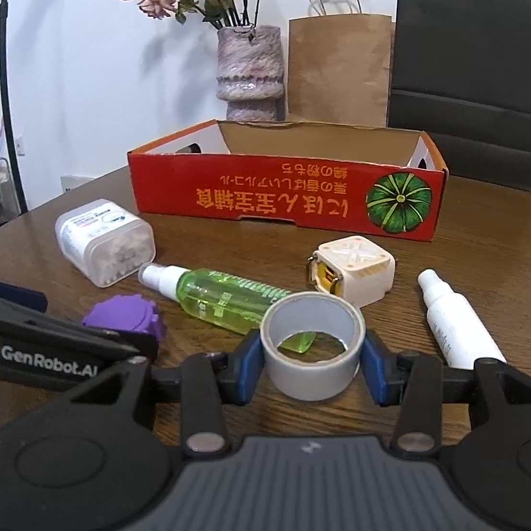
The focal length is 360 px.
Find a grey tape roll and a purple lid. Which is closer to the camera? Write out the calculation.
Grey tape roll: at (299, 312), depth: about 15.5 cm
Purple lid: at (125, 312), depth: about 19.3 cm
Comparison: 15.5 < 19.3
Answer: grey tape roll
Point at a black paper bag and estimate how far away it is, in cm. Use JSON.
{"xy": [470, 50], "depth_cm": 45.5}
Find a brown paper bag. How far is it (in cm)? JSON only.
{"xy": [339, 58], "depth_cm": 57.9}
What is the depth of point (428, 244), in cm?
32.7
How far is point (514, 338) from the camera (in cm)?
21.1
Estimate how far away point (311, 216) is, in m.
0.340
